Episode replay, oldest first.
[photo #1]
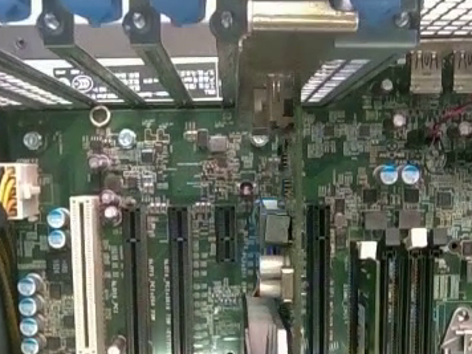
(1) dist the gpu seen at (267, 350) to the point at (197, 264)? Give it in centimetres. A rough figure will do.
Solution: 11 cm
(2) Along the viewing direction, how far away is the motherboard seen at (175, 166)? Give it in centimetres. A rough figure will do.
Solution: 23 cm
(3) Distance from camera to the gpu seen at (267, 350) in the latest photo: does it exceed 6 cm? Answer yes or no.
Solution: yes
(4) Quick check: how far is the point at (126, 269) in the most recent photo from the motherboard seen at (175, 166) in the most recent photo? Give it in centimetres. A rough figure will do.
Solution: 5 cm
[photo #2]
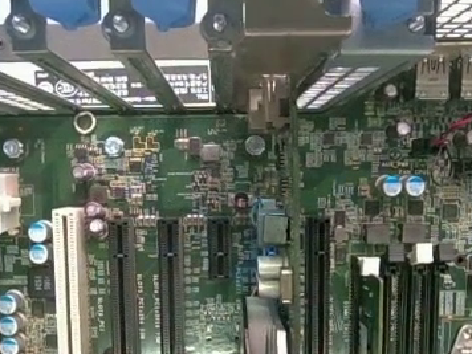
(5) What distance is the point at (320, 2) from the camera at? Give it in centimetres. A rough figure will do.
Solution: 11 cm
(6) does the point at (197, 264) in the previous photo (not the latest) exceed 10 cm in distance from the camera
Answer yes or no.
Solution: yes
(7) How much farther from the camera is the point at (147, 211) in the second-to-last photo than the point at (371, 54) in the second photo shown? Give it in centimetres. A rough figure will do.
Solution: 12 cm
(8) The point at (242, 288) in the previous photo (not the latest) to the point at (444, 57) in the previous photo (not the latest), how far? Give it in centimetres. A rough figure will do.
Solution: 13 cm
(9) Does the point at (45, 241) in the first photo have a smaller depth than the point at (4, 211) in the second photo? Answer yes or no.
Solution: no
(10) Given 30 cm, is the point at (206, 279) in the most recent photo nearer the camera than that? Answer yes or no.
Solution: yes
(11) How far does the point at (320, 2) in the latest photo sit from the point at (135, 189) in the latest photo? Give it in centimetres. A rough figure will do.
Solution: 13 cm
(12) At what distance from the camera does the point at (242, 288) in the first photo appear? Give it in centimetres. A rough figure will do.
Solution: 23 cm
